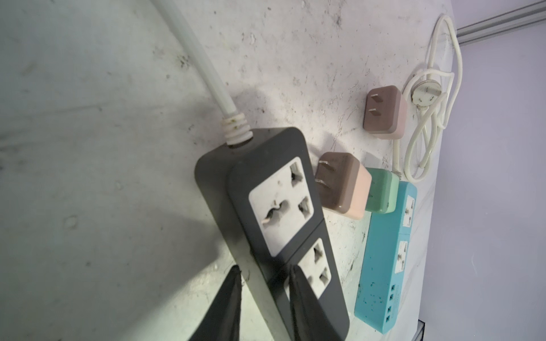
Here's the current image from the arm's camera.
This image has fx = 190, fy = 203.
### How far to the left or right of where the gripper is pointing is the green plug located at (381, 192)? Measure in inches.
4.4 inches to the right.

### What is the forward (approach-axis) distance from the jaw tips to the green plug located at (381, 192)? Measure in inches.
3.6 inches.

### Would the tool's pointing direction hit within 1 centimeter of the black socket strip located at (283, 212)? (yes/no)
No.

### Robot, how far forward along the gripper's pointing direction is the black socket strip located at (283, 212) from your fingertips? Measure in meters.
0.012 meters.

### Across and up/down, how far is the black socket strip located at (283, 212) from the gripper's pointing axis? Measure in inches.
0.3 inches to the right; 1.1 inches up.

